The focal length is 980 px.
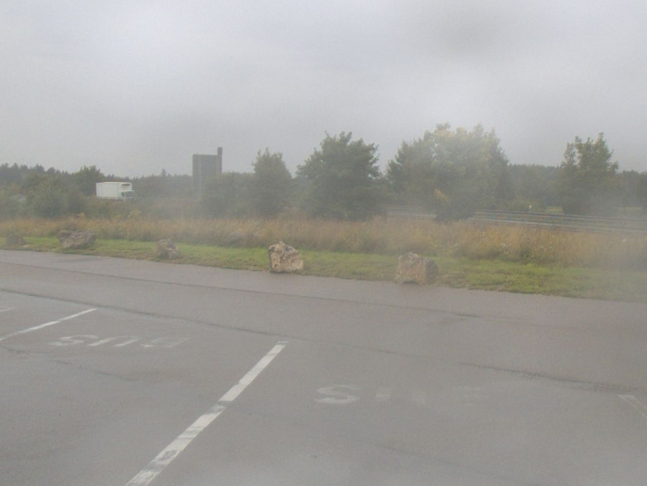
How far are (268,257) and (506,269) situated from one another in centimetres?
789

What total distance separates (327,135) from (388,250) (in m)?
53.1

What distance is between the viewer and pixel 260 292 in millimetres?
19171

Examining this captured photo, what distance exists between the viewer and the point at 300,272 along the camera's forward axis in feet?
75.8

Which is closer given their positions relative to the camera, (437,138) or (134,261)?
(134,261)

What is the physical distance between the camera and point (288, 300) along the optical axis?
17.4 metres

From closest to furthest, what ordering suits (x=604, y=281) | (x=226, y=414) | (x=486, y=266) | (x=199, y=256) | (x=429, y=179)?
(x=226, y=414) → (x=604, y=281) → (x=486, y=266) → (x=199, y=256) → (x=429, y=179)

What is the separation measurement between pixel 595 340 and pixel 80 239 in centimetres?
2315

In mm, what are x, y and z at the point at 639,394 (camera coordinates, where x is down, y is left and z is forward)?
(1317, -2875, 8728)

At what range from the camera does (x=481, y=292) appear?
17.8 metres

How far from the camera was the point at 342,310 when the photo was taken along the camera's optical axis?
52.4 feet

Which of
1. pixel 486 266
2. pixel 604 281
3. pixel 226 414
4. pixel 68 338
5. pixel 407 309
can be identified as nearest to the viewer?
pixel 226 414

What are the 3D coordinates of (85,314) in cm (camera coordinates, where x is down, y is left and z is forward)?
(106, 369, 1568)

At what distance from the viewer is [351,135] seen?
77.9 meters

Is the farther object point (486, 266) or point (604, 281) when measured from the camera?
point (486, 266)

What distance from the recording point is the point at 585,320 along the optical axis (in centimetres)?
1395

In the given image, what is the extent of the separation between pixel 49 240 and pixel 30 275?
1479 cm

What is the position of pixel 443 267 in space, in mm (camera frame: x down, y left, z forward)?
(518, -2675, 21603)

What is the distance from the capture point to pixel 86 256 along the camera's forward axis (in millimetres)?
30783

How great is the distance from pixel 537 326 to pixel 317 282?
7.90 m

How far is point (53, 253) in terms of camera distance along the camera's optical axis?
108 feet

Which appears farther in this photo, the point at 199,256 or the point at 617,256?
the point at 199,256

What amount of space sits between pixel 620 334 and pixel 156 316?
716cm
